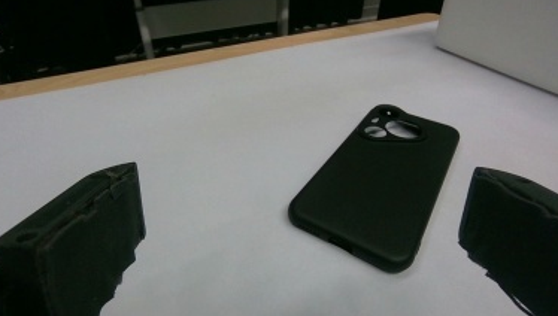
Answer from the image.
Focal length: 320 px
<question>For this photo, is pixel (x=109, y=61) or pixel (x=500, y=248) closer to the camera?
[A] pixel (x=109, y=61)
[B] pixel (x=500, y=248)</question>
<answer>[B] pixel (x=500, y=248)</answer>
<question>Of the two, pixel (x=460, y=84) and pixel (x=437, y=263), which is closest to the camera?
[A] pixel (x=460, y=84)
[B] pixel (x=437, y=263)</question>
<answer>[B] pixel (x=437, y=263)</answer>
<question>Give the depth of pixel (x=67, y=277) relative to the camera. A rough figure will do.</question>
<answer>2 in.</answer>
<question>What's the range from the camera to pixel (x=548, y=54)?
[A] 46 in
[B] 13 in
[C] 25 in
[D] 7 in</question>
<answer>[B] 13 in</answer>
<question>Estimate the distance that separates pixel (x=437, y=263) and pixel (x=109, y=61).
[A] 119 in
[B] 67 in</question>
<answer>[B] 67 in</answer>
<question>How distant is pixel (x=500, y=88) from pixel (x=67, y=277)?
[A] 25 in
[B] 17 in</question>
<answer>[B] 17 in</answer>
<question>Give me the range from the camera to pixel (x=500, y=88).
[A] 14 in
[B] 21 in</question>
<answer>[A] 14 in</answer>
